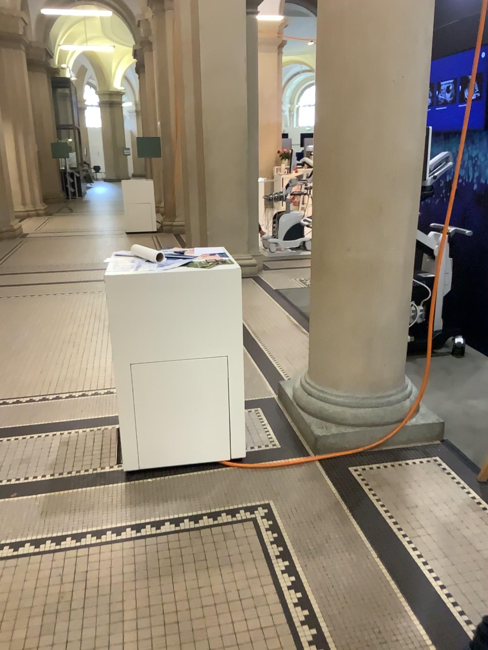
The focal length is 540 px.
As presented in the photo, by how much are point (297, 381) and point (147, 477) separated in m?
0.98

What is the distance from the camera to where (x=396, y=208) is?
2.59 m

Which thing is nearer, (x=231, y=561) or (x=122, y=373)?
(x=231, y=561)

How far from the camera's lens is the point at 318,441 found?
283 centimetres

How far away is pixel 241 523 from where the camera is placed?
7.47ft

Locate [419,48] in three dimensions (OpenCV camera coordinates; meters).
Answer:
(0.77, -1.22, 2.41)

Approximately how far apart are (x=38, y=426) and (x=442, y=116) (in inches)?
106

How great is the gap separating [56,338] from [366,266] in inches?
115

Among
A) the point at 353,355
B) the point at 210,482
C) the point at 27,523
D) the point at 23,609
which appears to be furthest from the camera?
the point at 353,355

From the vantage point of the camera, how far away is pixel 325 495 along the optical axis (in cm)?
245

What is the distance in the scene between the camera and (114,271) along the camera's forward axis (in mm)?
2400

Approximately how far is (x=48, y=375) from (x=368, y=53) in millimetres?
2885

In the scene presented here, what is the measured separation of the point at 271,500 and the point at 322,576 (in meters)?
0.49

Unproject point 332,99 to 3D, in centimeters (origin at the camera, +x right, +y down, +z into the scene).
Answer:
(40, -103, 249)

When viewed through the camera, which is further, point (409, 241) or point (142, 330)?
point (409, 241)

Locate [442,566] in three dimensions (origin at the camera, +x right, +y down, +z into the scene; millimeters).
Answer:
(735, 907, 2023)

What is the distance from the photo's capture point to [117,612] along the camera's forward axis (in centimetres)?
185

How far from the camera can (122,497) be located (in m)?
2.46

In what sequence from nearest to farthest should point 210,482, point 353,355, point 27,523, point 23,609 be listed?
1. point 23,609
2. point 27,523
3. point 210,482
4. point 353,355

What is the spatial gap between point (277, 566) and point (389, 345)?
127cm

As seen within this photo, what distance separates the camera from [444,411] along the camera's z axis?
321 centimetres

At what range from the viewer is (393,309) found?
2.76m

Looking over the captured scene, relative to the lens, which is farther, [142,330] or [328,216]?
[328,216]
